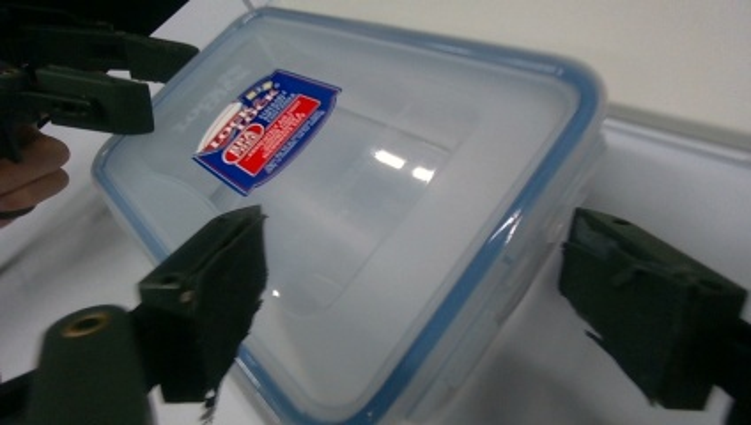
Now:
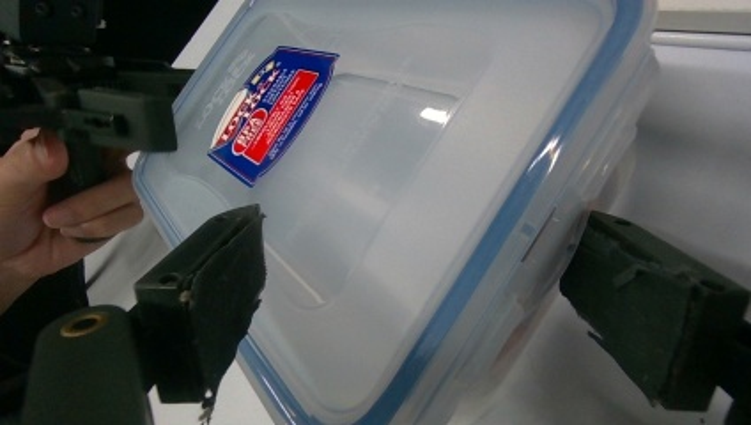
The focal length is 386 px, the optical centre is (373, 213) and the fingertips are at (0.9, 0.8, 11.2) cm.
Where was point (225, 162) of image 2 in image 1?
[215, 168]
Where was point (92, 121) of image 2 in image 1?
[62, 105]
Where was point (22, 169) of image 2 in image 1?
out of view
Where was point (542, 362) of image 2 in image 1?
[489, 379]
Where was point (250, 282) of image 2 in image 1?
[252, 283]
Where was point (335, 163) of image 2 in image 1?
[335, 187]
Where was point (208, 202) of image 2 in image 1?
[192, 207]
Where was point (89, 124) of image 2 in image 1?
[57, 108]
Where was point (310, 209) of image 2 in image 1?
[309, 225]
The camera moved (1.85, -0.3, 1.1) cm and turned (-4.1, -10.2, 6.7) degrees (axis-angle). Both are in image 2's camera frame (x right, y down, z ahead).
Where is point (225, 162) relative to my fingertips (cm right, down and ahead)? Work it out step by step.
In image 1: (215, 168)
Lens distortion: small
Without the rotation = (215, 168) rotated by (4.1, 10.2, -6.7) degrees = (284, 157)
Shift in x = 284 - 225 = 59 px
Pixels from centre = 284 - 373 = -89 px
Depth = (focal length · move right - pixels from centre · move ahead) / shift = (386 · 1.85 - (-89) · 1.1) / 59 = (714.1 - (-97.9)) / 59 = 812 / 59 = 13.8 cm
Right of the camera = (x - centre x) · depth / focal length = (225 - 373) · 13.8 / 386 = -5.3 cm
Down from the camera = (y - centre y) · depth / focal length = (162 - 213) · 13.8 / 386 = -1.8 cm
From the fingertips = (right, down, depth) - fingertips = (-5.3, -1.8, 13.8) - (0.9, 0.8, 11.2) = (-6.2, -2.6, 2.6) cm
Between the fingers? no
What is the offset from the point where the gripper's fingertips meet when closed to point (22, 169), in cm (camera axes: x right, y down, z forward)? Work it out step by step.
In image 1: out of view, so can't triangulate
Estimated depth ≈ 18.4 cm
Right of the camera ≈ -17.0 cm
Down from the camera ≈ -2.1 cm
From the fingertips = (right, down, depth) - fingertips = (-17.0, -2.1, 18.4) - (0.9, 0.8, 11.2) = (-17.9, -2.9, 7.2) cm
Between the fingers? no
